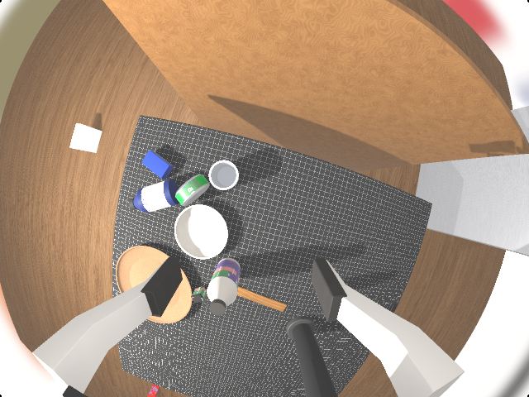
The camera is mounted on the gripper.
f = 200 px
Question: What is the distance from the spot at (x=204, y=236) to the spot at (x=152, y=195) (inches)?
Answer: 7 in

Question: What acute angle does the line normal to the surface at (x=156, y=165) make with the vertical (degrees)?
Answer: 0°

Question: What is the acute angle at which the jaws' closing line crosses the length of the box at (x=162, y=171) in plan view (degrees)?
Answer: 36°

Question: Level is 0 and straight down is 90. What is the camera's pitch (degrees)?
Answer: 85°

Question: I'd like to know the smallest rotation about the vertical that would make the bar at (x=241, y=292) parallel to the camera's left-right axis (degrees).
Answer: 26°

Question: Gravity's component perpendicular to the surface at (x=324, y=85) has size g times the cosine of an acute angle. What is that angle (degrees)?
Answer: 90°

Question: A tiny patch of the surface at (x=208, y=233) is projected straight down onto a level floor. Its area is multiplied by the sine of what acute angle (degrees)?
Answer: 90°

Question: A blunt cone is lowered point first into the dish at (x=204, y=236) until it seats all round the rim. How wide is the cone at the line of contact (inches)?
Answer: 5 in

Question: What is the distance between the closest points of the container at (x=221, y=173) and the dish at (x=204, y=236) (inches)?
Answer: 2 in

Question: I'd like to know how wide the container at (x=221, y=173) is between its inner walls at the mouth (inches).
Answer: 2 in

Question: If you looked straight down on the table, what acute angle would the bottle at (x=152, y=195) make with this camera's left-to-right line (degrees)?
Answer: 14°

